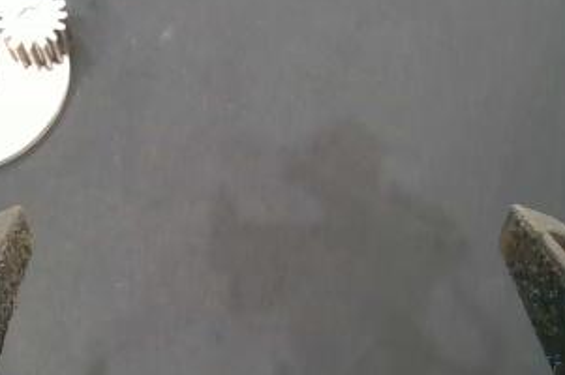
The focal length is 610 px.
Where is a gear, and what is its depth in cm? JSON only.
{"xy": [36, 34], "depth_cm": 36.5}
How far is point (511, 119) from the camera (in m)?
0.40
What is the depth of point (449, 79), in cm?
40.0
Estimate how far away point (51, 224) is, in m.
0.37
